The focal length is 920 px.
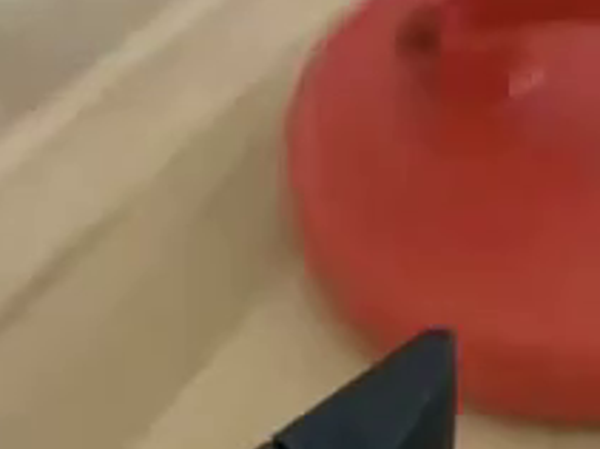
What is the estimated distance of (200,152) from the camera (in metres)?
0.266

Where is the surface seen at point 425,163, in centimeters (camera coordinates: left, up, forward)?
(-3.0, 1.5, 22.1)

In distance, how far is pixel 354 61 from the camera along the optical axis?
243mm

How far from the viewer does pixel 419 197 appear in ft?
0.708

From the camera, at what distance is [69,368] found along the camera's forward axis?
0.230 metres

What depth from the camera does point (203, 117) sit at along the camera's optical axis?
274mm

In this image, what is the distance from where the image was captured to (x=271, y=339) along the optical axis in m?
0.228

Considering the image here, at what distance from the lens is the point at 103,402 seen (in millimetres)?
224

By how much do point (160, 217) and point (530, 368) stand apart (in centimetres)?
11.0

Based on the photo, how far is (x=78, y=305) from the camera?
0.240 meters

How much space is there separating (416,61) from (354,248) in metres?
0.050

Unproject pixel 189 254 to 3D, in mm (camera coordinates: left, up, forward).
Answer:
(27, -7, 246)

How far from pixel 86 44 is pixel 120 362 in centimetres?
11.3

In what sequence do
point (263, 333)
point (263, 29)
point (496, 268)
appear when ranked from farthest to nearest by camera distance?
point (263, 29) > point (263, 333) > point (496, 268)

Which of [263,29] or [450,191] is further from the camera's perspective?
[263,29]

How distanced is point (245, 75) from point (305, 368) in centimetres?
10.0

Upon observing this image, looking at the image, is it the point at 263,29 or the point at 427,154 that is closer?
the point at 427,154

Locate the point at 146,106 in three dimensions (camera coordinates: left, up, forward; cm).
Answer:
(4.2, 3.4, 27.9)

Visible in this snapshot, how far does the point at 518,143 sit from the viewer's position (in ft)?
0.722

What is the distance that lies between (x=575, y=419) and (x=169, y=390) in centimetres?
9.3

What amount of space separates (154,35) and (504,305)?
0.500 ft

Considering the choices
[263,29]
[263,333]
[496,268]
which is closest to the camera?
[496,268]

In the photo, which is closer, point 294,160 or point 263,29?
point 294,160
